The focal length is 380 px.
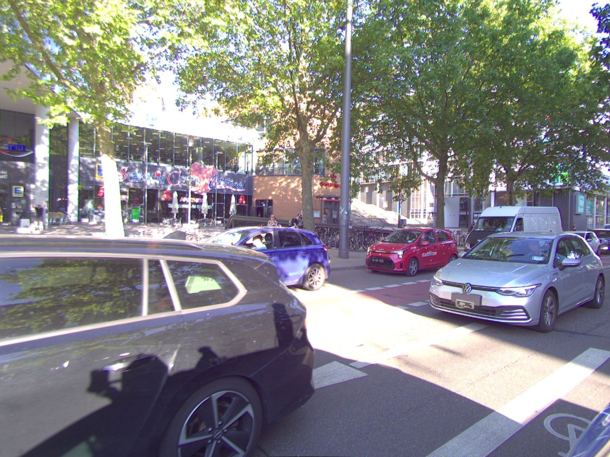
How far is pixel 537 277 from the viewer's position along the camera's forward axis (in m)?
5.44

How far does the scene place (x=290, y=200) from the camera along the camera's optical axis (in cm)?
4508

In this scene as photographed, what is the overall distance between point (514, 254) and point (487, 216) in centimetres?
1080

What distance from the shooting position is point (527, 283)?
5355 millimetres

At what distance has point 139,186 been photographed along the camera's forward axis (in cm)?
3877

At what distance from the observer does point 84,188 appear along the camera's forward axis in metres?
35.7

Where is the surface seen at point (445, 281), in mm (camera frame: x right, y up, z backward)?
(2295, -823, -6139)

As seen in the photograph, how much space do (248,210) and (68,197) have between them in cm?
1912

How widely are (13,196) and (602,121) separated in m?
43.9

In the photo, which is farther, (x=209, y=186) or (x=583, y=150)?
(x=209, y=186)

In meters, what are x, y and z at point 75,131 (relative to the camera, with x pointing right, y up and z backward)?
(-20.72, 8.43, -34.28)

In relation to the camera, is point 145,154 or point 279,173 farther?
point 279,173

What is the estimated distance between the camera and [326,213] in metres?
50.6

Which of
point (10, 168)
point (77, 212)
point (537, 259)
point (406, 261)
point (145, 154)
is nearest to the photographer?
point (537, 259)

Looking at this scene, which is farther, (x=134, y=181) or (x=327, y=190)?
(x=327, y=190)

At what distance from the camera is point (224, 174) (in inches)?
1744

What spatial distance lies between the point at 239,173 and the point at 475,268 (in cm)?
4143

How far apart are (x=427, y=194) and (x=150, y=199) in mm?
50342

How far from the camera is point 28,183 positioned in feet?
95.2

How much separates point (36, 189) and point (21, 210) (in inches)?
133

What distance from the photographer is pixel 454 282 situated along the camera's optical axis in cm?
599

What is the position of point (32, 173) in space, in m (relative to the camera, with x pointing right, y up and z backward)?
(-21.14, 4.11, -29.51)

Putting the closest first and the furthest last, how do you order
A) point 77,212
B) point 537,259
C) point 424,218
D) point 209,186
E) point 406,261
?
point 537,259 < point 406,261 < point 77,212 < point 209,186 < point 424,218
